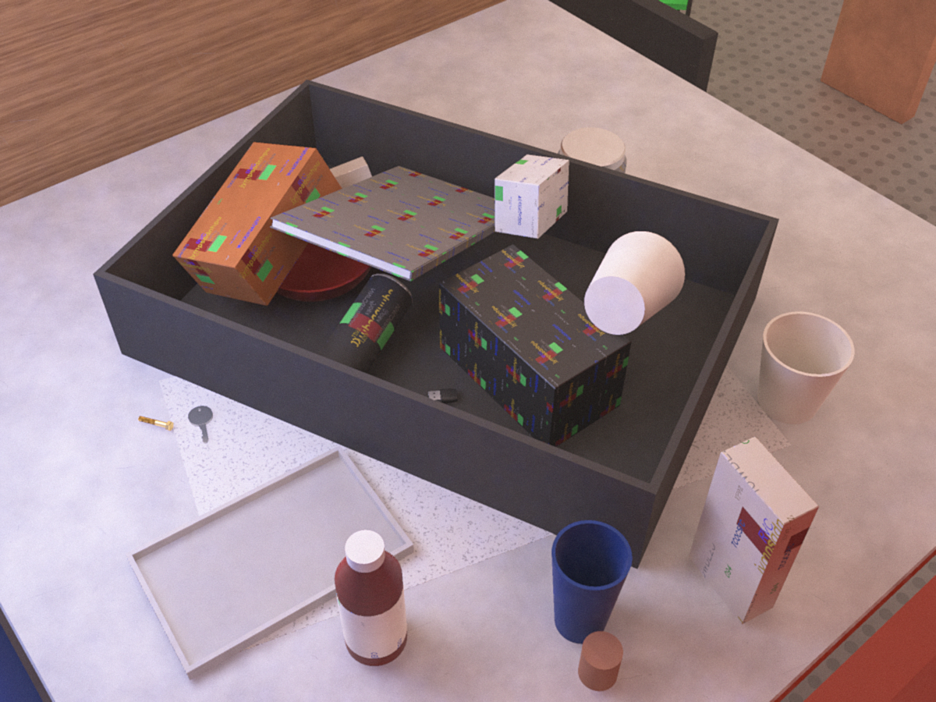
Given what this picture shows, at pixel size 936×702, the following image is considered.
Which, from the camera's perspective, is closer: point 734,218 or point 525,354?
point 525,354

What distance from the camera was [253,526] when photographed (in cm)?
96.4

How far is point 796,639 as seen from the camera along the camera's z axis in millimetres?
892

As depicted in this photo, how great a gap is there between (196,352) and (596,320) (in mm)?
407

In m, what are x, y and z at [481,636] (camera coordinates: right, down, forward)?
(0.012, 0.251, 0.892)

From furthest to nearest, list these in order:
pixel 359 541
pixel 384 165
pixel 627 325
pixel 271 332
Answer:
pixel 384 165, pixel 271 332, pixel 627 325, pixel 359 541

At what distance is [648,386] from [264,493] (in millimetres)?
415

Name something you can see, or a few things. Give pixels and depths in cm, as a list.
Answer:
- book (394, 221): 107.4 cm
- bolt (157, 423): 104.3 cm

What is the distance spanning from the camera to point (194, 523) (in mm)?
954

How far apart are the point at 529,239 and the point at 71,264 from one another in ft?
1.809

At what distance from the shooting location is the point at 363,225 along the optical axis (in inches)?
41.50

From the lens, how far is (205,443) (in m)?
1.033

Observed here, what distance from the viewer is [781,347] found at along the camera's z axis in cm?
106.4

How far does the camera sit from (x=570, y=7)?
2203 millimetres

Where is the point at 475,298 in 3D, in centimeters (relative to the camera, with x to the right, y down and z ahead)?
(0.8, -5.4, 103.5)

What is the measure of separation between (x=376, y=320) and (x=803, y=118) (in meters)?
1.897

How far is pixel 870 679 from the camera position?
38.1 centimetres

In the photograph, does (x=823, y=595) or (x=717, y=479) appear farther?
(x=823, y=595)
